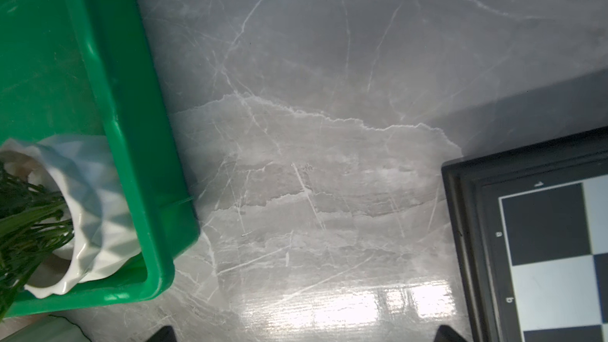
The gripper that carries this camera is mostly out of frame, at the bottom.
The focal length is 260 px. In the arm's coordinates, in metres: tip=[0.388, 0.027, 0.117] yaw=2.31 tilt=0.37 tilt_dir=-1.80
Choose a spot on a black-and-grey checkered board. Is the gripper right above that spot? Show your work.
Black-and-grey checkered board: at (594, 241)
Where the gripper would land: (337, 242)
Offset right in the image ≈ 0.130 m
Offset up in the image ≈ 0.024 m
Image right, in the arm's axes = (cos(yaw), sin(yaw)) = (cos(2.31), sin(2.31)) = (-0.674, 0.739)
Image up, in the arm's axes = (-sin(yaw), cos(yaw)) = (-0.739, -0.674)
Move = offset right × image right + offset up × image up = 0.130 × (-0.674, 0.739) + 0.024 × (-0.739, -0.674) = (-0.105, 0.080) m
Target = tip + move = (0.388, 0.027) + (-0.105, 0.080) = (0.283, 0.107) m
Length of the move = √((-0.105)² + 0.080²) = 0.132 m
Lined up (within 0.02 m)? 0.132 ≥ 0.02, so no
